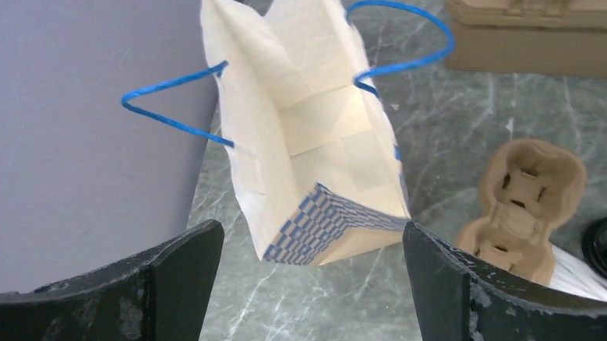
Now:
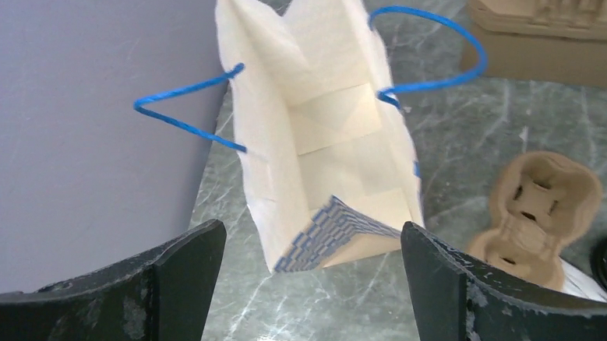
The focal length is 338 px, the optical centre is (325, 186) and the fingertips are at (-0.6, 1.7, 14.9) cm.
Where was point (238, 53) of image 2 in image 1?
[224, 54]
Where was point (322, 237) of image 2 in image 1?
[311, 227]
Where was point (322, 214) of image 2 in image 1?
[308, 202]
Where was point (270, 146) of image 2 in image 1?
[259, 142]
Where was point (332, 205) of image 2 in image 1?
[318, 193]
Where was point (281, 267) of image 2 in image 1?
[271, 256]
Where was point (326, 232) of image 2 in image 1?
[316, 223]
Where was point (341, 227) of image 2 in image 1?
[331, 219]
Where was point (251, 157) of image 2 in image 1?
[238, 152]
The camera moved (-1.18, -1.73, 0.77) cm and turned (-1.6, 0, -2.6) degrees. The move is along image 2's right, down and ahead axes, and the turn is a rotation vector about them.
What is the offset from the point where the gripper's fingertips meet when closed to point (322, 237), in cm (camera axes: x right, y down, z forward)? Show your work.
Match in image 1: (311, 227)
Lens distortion: small
Corrected for the turn = (311, 227) rotated by (1.6, 0, 2.6) degrees = (309, 217)
Disparity in y = 217 - 237 = -20 px
Pixels from centre = 217 - 186 = 31 px
Depth = (focal length * move down - pixels from centre * move ahead) / disparity = (338 * (-1.73) - 31 * 0.77) / (-20) = (-584.74 - 23.87) / (-20) = -608.61 / (-20) = 30.4 cm
Right of the camera = (x - centre x) * depth / focal length = (322 - 325) * 30.4 / 338 = -0.3 cm
Down from the camera = (y - centre y) * depth / focal length = (237 - 186) * 30.4 / 338 = 4.6 cm
From the fingertips = (right, down, depth) - fingertips = (-0.3, 4.6, 30.4) - (-0.6, 1.7, 14.9) = (0.3, 2.9, 15.5) cm
Between the fingers? no
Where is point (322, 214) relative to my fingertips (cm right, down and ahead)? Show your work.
Match in image 1: (308, 202)
Lens distortion: small
Corrected for the turn = (308, 202) rotated by (1.6, 0, 2.6) degrees = (308, 192)
Disparity in y = 192 - 214 = -22 px
Pixels from centre = 192 - 186 = 6 px
Depth = (focal length * move down - pixels from centre * move ahead) / disparity = (338 * (-1.73) - 6 * 0.77) / (-22) = (-584.74 - 4.62) / (-22) = -589.36 / (-22) = 26.8 cm
Right of the camera = (x - centre x) * depth / focal length = (322 - 325) * 26.8 / 338 = -0.2 cm
Down from the camera = (y - centre y) * depth / focal length = (214 - 186) * 26.8 / 338 = 2.2 cm
From the fingertips = (right, down, depth) - fingertips = (-0.2, 2.2, 26.8) - (-0.6, 1.7, 14.9) = (0.4, 0.5, 11.9) cm
Between the fingers? no
